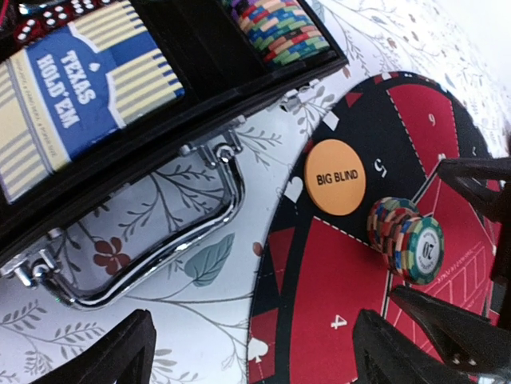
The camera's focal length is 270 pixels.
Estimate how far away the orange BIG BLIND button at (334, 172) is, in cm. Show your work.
Physical size ≈ 4.8 cm
Edges: (334, 140), (334, 214)
Size in the image = 214 - 140 = 74 px
Distance from the camera = focal length * physical size / size in the image = 270 * 4.8 / 74 = 17.5 cm
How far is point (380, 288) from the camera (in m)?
0.175
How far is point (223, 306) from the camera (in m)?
0.133
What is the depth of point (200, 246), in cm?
13.4
